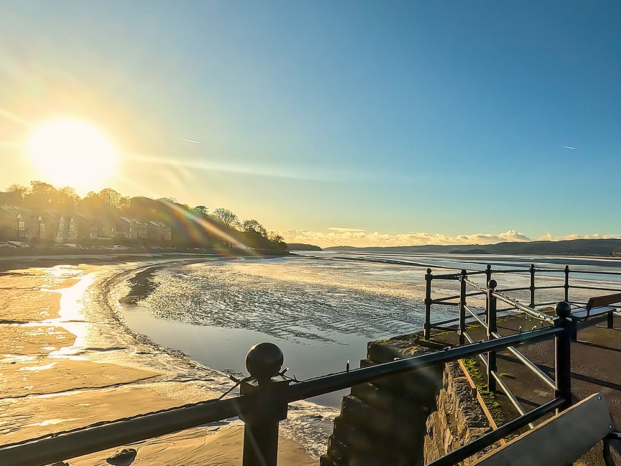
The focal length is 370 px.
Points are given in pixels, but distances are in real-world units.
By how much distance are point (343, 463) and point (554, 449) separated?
3185mm

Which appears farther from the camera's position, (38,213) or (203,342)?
(38,213)

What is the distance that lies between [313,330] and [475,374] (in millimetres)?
7155

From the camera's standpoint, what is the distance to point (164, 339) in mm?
10273

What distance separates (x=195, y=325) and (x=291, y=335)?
346 centimetres

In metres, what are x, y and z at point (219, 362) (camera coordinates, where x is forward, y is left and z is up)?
(8.37, 2.04, -2.90)

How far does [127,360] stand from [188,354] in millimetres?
1322

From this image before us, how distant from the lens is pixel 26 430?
5.12 meters

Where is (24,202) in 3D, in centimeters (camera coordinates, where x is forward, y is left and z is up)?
(7419, 5680, 611)

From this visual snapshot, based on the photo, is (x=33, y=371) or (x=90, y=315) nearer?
(x=33, y=371)

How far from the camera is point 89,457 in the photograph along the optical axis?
474cm

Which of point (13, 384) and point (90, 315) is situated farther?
point (90, 315)

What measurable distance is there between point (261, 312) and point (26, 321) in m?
7.27

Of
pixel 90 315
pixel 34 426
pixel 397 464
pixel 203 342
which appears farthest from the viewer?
pixel 90 315

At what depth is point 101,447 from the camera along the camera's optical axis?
811 mm

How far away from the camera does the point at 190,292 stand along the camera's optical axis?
1881 cm

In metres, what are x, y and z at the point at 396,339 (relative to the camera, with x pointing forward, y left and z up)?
(5.92, -1.36, -1.69)

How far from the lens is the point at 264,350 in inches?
42.8

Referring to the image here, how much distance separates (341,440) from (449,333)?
293 centimetres

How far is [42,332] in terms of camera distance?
1025cm

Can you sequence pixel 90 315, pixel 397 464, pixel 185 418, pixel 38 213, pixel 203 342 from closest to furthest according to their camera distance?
pixel 185 418 < pixel 397 464 < pixel 203 342 < pixel 90 315 < pixel 38 213

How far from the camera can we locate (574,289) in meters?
19.2

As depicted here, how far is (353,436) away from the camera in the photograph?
180 inches
